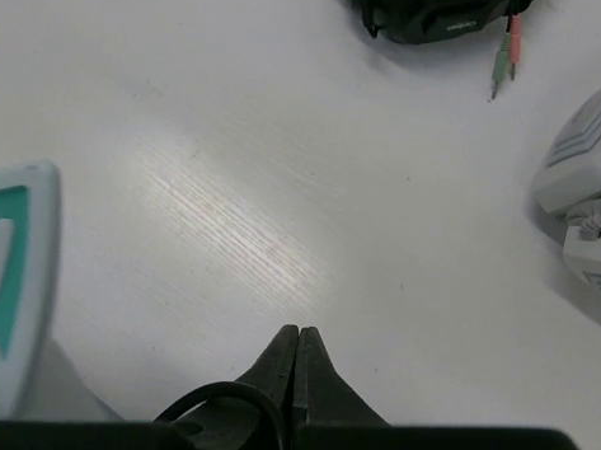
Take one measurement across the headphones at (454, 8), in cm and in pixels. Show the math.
Actual span ~ 12.7 cm
Edge pixels: (353, 8), (526, 8)
Apparent span = 526 - 353 = 173 px
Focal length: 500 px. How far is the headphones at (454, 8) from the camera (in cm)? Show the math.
Distance from the camera = focal length * actual span / apparent span = 500 * 12.7 / 173 = 36.7 cm
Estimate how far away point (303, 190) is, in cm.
37.5
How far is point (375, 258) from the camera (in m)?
0.367
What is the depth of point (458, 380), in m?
0.353
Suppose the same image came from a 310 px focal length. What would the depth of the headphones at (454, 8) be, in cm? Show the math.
Distance from the camera = focal length * actual span / apparent span = 310 * 12.7 / 173 = 22.8 cm
